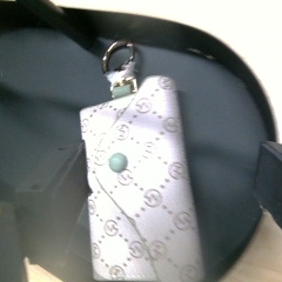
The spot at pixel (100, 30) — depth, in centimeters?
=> 17.7 centimeters.
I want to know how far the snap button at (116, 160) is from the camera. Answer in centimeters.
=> Somewhere near 13.2 centimeters.
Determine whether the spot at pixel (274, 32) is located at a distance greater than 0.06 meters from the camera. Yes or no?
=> Yes
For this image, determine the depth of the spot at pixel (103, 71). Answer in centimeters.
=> Estimated at 17.8 centimeters.
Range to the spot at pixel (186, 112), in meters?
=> I'd say 0.152 meters.
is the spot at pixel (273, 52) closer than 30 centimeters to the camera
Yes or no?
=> Yes
